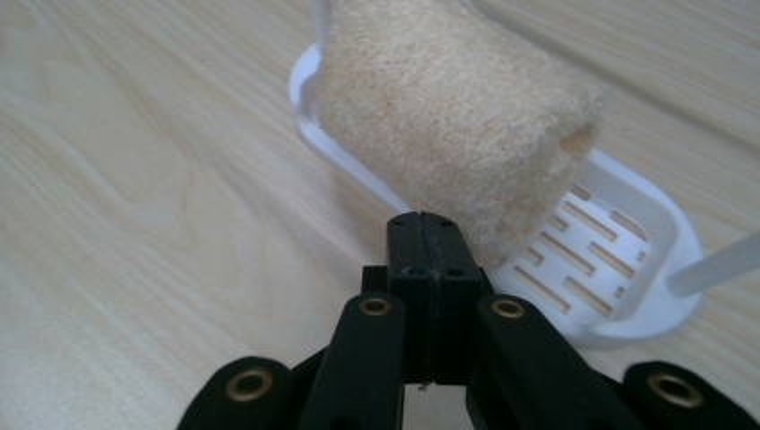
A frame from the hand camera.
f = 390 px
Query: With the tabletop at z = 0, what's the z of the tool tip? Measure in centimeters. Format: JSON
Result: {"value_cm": 2.9}
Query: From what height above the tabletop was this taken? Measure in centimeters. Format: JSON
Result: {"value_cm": 13.1}
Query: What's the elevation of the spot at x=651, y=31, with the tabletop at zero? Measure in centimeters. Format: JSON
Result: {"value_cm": 0.0}
